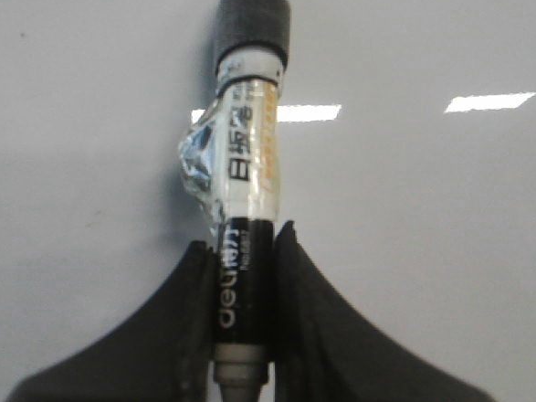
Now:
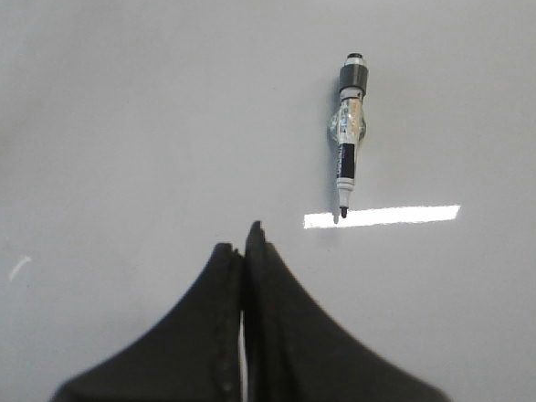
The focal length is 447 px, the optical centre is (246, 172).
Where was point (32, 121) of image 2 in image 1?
out of view
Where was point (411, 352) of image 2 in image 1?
out of view
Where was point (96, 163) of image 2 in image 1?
out of view
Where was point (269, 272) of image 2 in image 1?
on the gripper
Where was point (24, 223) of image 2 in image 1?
out of view
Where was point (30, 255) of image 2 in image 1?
out of view
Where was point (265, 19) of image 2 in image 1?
out of view
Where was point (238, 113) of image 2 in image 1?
out of view
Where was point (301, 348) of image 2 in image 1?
on the gripper
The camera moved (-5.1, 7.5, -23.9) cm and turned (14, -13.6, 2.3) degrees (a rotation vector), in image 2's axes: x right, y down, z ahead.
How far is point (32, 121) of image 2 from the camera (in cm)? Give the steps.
Same point in image 1: out of view, so can't triangulate
Depth: about 40.6 cm
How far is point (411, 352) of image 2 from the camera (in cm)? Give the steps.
Same point in image 1: out of view, so can't triangulate
Depth: about 34.3 cm
